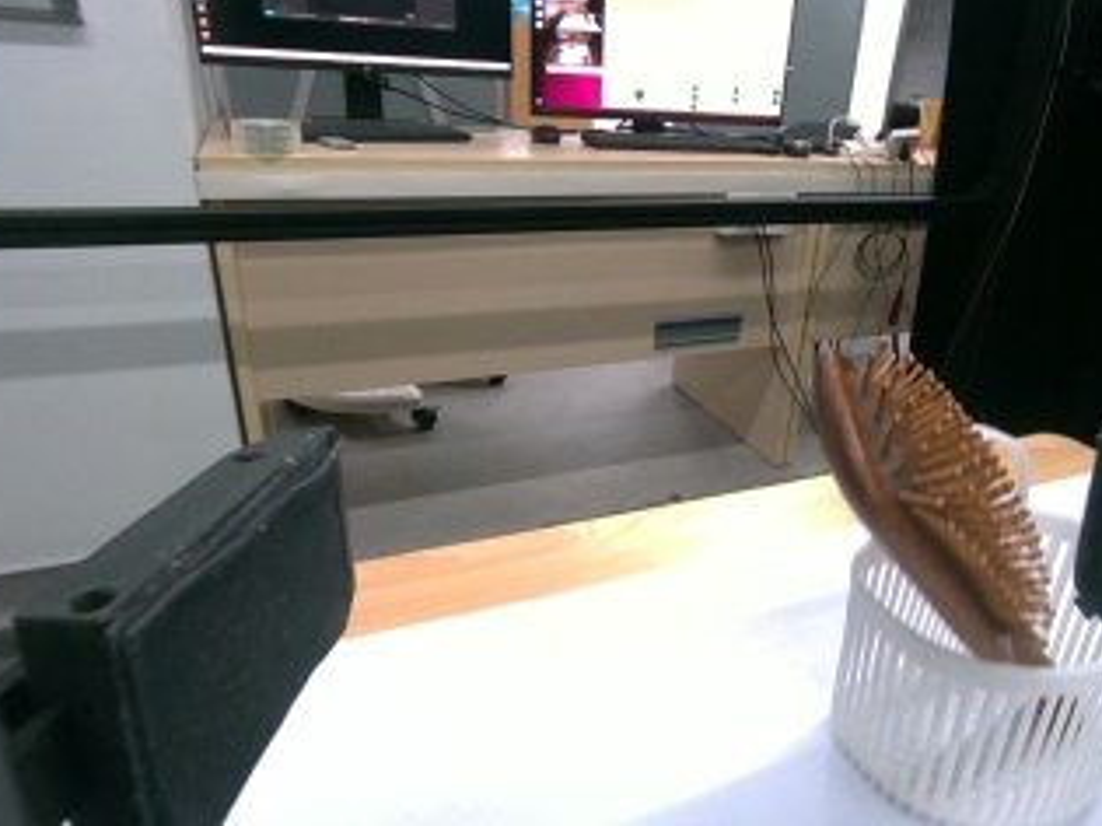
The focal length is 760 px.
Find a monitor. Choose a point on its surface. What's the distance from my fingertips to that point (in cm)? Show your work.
Where the fingertips would meet: pixel (699, 456), depth ≈ 11.4 cm
Monitor: pixel (655, 57), depth ≈ 166.5 cm
Ahead = object depth - fingertip depth = 166.5 - 11.4 = 155.1 cm
Right of the fingertips ≈ 3.7 cm
Down from the fingertips ≈ -77.4 cm
Total distance = √(ahead² + right² + down²) = √(155.1² + 3.7² + (-77.4)²) = 173.4 cm
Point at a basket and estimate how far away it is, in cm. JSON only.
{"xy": [981, 740], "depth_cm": 28.5}
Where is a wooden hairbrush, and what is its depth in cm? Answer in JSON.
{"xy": [914, 463], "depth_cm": 23.6}
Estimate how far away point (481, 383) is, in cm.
221.1
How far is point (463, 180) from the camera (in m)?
1.28
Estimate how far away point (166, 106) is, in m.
1.10
